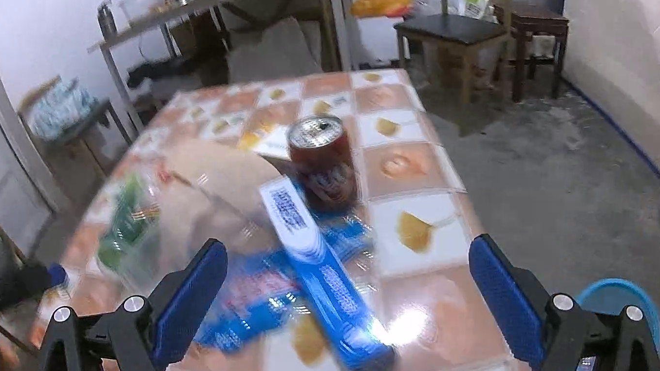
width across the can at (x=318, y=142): 6 centimetres
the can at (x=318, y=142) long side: 10 centimetres
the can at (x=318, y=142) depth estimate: 28 centimetres
